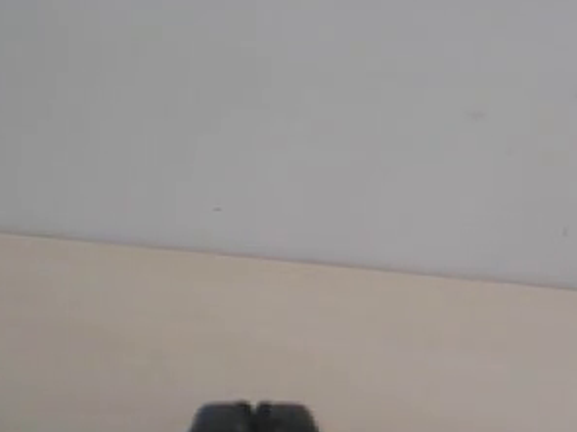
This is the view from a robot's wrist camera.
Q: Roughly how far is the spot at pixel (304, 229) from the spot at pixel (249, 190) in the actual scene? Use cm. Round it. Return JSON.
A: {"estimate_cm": 5}
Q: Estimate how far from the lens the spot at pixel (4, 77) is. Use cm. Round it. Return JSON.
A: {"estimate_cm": 65}
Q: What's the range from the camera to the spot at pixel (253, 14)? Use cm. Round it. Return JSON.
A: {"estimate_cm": 62}
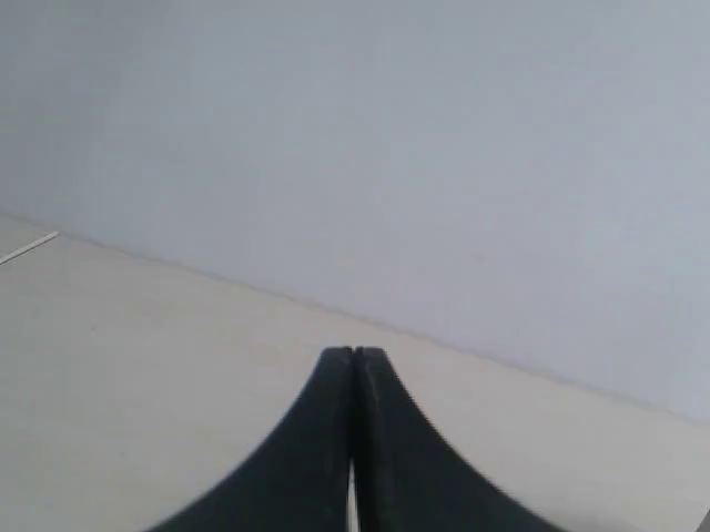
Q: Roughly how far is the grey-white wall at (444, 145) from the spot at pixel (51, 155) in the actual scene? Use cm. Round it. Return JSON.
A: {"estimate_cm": 47}
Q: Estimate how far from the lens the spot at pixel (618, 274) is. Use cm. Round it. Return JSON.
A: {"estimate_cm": 65}
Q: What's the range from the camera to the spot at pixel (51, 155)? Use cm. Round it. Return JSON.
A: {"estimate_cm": 67}
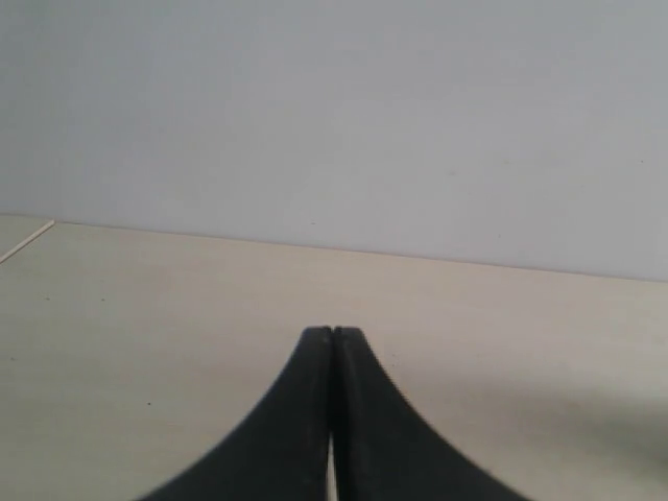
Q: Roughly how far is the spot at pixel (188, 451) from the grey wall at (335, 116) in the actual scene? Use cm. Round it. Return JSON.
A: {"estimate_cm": 40}
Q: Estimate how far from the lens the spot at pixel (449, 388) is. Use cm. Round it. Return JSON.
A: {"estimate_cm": 45}
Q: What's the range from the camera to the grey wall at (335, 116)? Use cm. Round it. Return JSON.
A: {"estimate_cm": 62}
